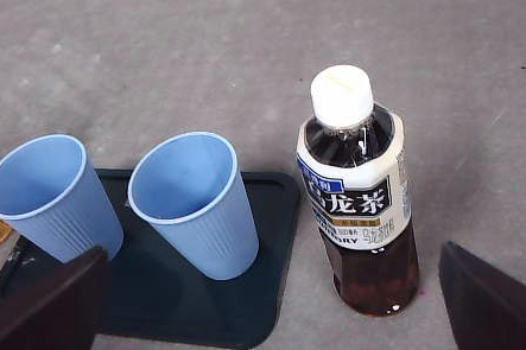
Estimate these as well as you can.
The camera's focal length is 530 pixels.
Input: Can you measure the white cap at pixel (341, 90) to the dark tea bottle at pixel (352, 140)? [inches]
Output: roughly 1.1 in
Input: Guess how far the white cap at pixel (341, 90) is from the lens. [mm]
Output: Roughly 265 mm.
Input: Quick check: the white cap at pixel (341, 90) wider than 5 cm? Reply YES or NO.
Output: NO.
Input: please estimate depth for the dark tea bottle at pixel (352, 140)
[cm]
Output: 27.7 cm from the camera.
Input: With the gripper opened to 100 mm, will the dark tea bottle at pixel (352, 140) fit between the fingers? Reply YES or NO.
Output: YES.
